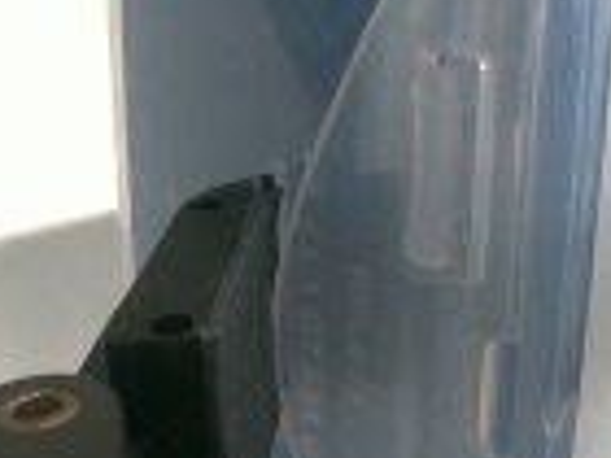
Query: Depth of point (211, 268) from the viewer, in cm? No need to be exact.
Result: about 9 cm
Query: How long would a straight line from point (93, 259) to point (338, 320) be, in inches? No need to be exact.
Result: about 13 in
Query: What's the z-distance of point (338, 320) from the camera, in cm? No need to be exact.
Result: about 12 cm
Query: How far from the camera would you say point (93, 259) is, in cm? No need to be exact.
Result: about 44 cm
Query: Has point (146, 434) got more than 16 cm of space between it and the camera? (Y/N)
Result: N
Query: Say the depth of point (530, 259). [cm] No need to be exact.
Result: about 10 cm
